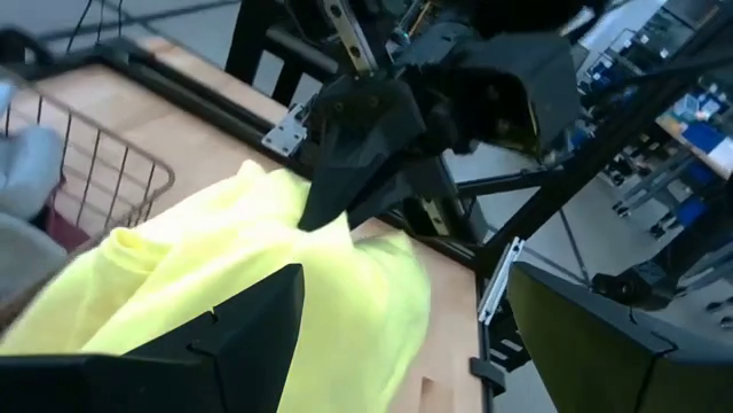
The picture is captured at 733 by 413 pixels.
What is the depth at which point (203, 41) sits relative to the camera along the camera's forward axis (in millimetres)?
2587

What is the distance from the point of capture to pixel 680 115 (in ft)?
14.655

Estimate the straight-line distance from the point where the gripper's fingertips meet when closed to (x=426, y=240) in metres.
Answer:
0.557

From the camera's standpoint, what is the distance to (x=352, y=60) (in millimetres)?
186

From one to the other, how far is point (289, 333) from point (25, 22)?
2.657m

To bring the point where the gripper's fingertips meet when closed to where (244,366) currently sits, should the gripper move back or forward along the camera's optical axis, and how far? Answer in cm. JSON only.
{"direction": "back", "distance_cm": 4.1}

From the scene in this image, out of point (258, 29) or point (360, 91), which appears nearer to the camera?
point (360, 91)

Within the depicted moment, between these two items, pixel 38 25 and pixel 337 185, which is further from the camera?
pixel 38 25

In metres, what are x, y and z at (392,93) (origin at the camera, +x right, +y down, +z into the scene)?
(0.011, -0.054, 0.172)

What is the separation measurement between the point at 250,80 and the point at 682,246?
0.957 meters

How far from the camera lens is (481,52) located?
0.596 ft

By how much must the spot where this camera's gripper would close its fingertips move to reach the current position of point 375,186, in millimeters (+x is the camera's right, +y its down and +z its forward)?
(-7, -31, 77)

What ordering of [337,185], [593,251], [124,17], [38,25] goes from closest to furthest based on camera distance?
[337,185] → [38,25] → [124,17] → [593,251]

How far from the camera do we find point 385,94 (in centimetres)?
17.5

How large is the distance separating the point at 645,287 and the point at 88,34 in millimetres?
2725

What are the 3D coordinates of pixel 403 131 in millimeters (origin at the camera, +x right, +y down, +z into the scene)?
(17, -38, 181)

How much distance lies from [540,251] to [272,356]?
3.026 metres

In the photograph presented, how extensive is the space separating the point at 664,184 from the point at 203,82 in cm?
506.2

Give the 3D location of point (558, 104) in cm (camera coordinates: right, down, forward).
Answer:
(9.0, -5.0, 17.5)

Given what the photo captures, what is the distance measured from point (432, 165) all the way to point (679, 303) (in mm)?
4394

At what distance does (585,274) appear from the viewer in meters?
2.901

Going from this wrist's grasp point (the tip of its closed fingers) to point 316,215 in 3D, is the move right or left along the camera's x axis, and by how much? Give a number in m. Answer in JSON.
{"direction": "left", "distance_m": 0.034}

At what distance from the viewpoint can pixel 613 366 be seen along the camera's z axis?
6.6cm

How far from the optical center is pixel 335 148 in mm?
187

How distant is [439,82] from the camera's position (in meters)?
0.188

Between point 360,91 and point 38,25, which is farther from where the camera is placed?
point 38,25

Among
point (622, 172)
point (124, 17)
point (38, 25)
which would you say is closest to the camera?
point (38, 25)
